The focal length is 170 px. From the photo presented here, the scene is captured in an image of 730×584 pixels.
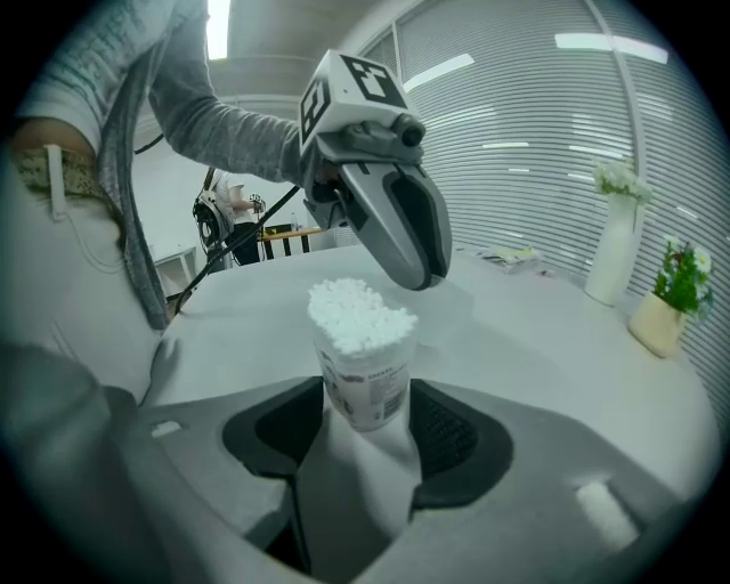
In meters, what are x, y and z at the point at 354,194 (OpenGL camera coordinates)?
(-0.009, 0.067, -0.109)

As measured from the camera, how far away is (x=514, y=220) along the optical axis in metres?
0.56

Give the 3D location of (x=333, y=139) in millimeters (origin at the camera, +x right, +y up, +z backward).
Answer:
(-24, 110, -98)

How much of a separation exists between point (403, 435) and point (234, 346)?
199 millimetres

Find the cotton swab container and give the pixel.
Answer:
(365, 371)

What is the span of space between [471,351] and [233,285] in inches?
18.67

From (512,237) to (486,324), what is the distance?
2.220ft

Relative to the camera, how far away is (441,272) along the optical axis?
13.4 cm

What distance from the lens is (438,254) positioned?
0.14 m

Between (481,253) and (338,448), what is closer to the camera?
(338,448)

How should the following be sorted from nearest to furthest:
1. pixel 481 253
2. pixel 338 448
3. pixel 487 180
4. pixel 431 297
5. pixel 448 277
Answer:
pixel 338 448 → pixel 431 297 → pixel 448 277 → pixel 481 253 → pixel 487 180

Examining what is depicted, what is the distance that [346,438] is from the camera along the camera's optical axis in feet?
0.29

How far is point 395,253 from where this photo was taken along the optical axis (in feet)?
0.37

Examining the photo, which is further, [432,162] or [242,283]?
[432,162]

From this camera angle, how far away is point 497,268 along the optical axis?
14.74 inches

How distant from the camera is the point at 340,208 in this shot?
159 millimetres

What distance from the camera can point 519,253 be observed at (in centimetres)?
43.2

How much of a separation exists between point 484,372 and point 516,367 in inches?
1.40
